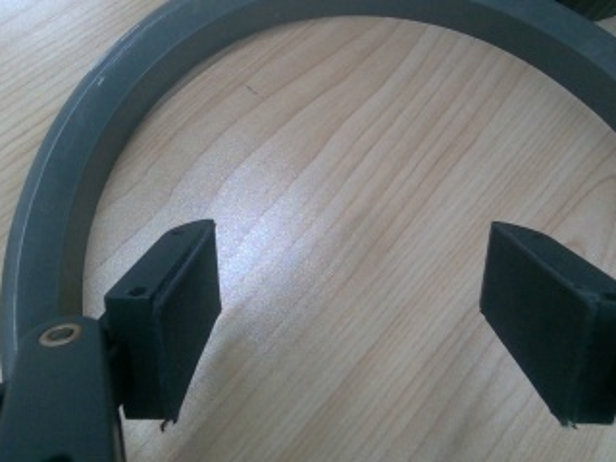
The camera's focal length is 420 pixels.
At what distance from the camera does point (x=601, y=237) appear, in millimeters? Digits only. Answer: 160
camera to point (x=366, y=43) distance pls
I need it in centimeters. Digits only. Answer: 18.3
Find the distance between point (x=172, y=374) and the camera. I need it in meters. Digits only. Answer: 0.075
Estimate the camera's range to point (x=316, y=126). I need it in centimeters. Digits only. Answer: 16.5
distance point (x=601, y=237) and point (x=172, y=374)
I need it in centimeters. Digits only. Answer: 16.4
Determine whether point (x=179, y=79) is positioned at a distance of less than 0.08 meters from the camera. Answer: no
